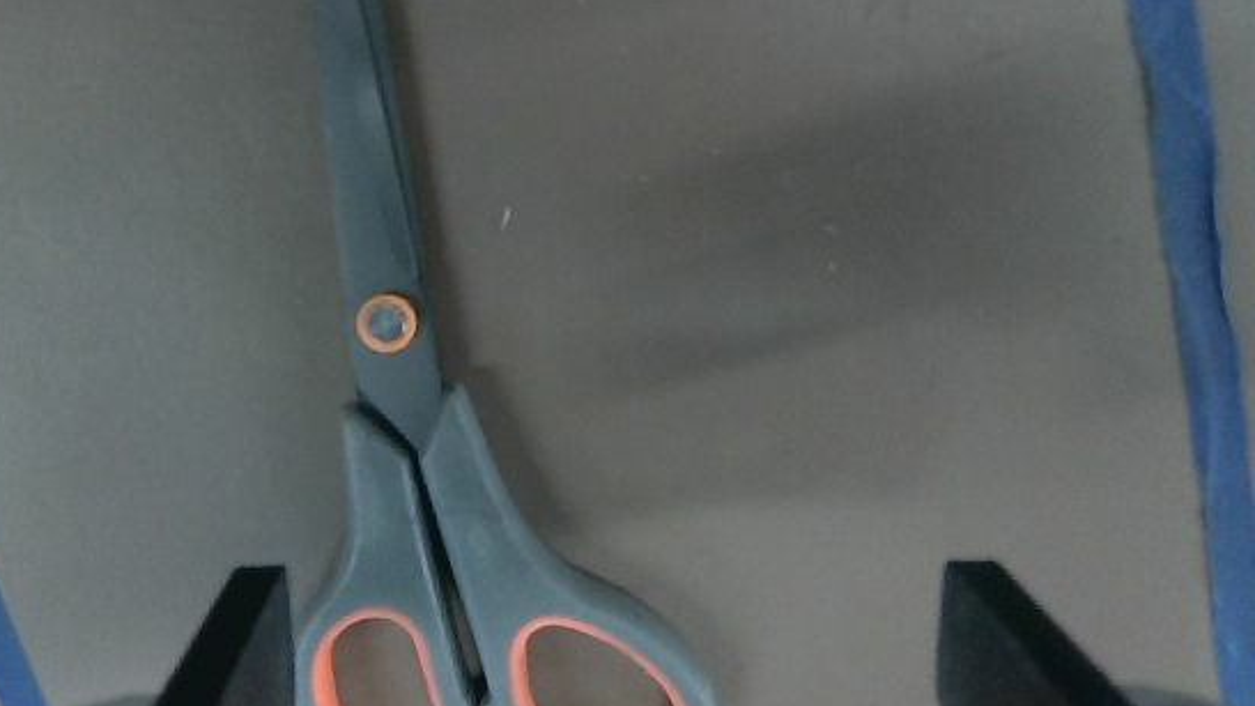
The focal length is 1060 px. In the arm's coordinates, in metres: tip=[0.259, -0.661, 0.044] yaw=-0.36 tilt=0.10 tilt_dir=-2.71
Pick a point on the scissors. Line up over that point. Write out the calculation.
Scissors: at (435, 516)
Going straight down, the gripper lands at: (605, 536)
Error right in the image: about -0.032 m
Error up in the image: about 0.006 m
Image right, in the arm's axes = (cos(yaw), sin(yaw)) = (cos(-0.36), sin(-0.36)) = (0.936, -0.352)
Image up, in the arm's axes = (-sin(yaw), cos(yaw)) = (0.352, 0.936)
Move = error right * image right + error up * image up = -0.032 * (0.936, -0.352) + 0.006 * (0.352, 0.936) = (-0.028, 0.017) m
Target = tip + move = (0.259, -0.661) + (-0.028, 0.017) = (0.231, -0.644) m
Length of the move = sqrt((-0.028)^2 + 0.017^2) = 0.033 m
Already lined up (within 0.02 m)? 0.033 >= 0.02, so no
